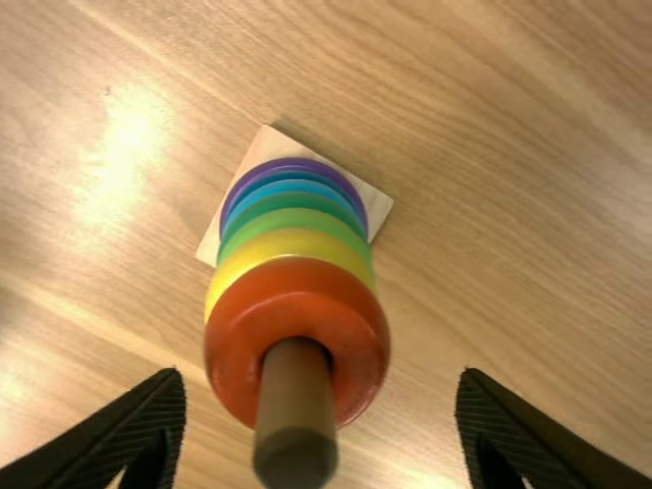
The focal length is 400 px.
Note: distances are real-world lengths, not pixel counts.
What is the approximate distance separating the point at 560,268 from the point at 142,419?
0.268m

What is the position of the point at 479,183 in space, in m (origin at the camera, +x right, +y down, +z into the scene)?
(0.097, -0.038, 0.240)

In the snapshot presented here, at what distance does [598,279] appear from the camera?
26.3 centimetres

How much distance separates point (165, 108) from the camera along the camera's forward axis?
21.8cm

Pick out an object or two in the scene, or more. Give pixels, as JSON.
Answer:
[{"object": "peg", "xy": [296, 418]}]

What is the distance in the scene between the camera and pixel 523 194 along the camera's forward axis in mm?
243

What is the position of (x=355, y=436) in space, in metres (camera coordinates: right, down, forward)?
(0.026, 0.139, 0.288)

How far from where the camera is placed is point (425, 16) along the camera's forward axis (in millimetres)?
212

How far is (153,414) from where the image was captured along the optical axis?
7.9cm

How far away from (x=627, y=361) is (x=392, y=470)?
0.189m

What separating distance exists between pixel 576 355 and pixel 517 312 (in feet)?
0.199

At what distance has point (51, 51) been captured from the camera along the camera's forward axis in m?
0.206

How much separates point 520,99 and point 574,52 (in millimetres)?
38

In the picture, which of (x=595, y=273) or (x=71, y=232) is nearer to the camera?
(x=71, y=232)

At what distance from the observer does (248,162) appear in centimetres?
20.9

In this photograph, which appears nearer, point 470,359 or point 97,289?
point 97,289

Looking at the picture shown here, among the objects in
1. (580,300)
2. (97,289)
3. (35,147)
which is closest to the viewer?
(35,147)

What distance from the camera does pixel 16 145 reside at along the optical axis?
0.218 meters
